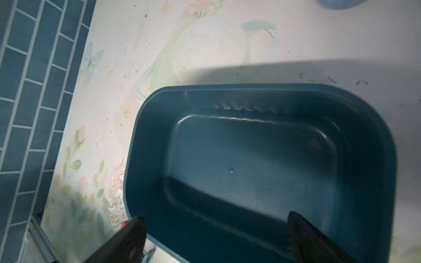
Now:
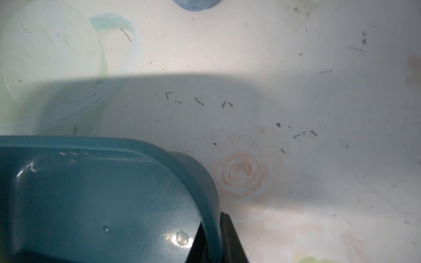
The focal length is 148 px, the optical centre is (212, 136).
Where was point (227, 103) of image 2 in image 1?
[362, 81]
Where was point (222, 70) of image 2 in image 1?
[358, 55]
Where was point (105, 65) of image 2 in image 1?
[249, 55]
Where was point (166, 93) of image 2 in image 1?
[300, 74]
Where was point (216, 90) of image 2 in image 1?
[351, 71]
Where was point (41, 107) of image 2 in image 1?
[196, 83]
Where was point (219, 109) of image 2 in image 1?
[352, 86]
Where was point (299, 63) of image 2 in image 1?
out of view
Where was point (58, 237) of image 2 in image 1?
[199, 169]
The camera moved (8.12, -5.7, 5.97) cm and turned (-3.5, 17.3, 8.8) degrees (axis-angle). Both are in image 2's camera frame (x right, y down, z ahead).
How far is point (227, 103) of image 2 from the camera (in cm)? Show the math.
In image 1: (362, 81)
Lens distortion: small
With the camera's turn undone = (362, 81) rotated by (3.5, -17.3, -8.8) degrees = (285, 67)
Shift in x = 285 − 227 = 58 px
Pixels from centre = 285 − 212 = 73 px
Depth = (focal length × move right − pixels from centre × move ahead) ÷ shift = (148 × 8.12 − 73 × 5.97) ÷ 58 = (1201.76 − 435.81) ÷ 58 = 765.95 ÷ 58 = 13.2 cm
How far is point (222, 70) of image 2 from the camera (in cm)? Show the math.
In image 1: (358, 55)
Lens distortion: small, but non-square pixels can throw off triangulation
Depth by eye ≈ 13.2 cm
